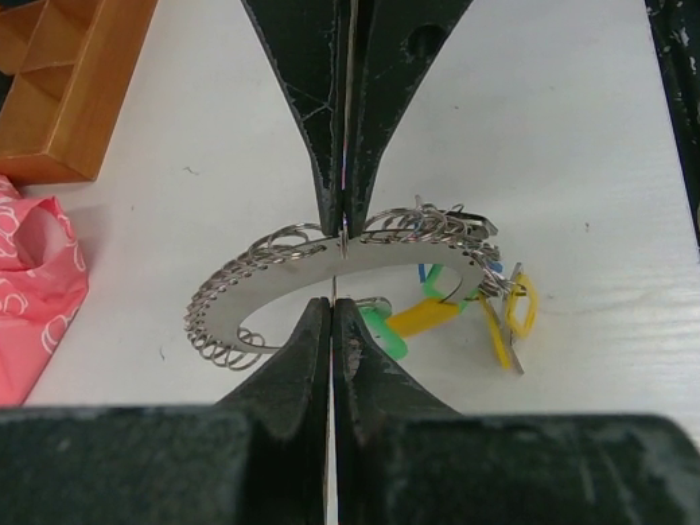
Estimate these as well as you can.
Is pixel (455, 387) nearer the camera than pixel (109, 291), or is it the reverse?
pixel (455, 387)

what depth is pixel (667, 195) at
0.247 m

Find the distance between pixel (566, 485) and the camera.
0.031 m

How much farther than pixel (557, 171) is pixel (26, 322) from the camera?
0.108 m

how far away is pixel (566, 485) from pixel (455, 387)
0.236 m

